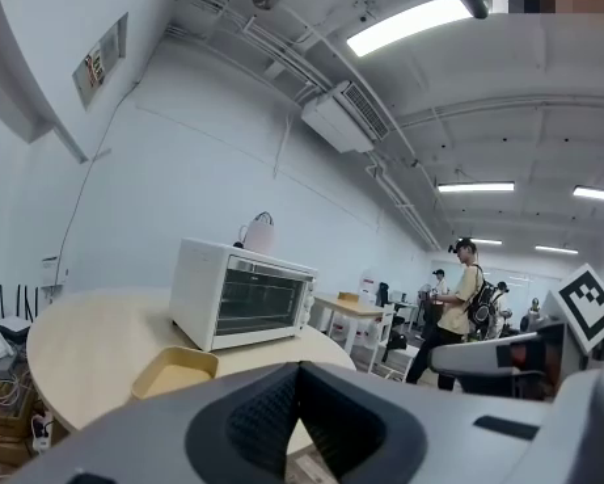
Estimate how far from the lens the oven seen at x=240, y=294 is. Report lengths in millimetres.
495 mm
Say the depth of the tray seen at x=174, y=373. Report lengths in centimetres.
27.5 cm
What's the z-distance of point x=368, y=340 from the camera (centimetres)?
272.0 cm
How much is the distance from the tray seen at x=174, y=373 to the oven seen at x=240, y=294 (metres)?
0.251 m
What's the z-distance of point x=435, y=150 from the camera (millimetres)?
3019 mm
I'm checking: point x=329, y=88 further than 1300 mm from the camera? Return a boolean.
true
